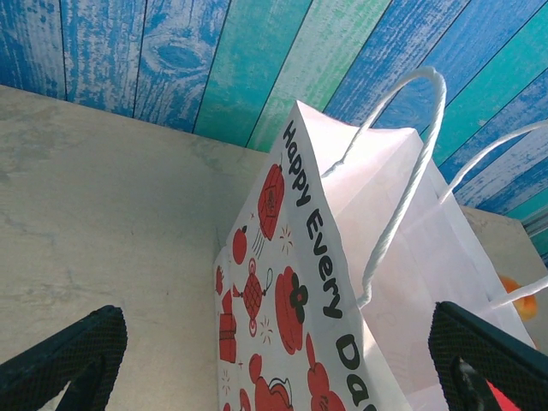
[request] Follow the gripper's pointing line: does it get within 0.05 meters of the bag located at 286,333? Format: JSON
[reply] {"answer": false}
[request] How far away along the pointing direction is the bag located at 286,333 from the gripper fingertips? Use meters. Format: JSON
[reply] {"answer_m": 0.081}
